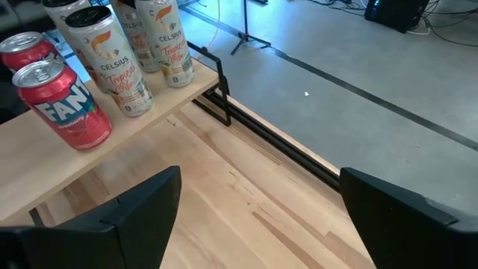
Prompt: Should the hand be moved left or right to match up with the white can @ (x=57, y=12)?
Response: left

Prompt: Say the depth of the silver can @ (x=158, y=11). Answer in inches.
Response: 13.1 in

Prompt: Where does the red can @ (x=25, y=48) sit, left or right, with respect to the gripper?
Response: left

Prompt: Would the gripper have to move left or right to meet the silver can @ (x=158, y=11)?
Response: left

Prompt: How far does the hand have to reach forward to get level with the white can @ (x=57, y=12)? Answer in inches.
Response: 10.2 in

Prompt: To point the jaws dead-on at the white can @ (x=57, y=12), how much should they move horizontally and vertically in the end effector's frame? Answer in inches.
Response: left by 10.3 in, up by 3.8 in

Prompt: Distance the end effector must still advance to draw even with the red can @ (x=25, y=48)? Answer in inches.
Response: 9.7 in

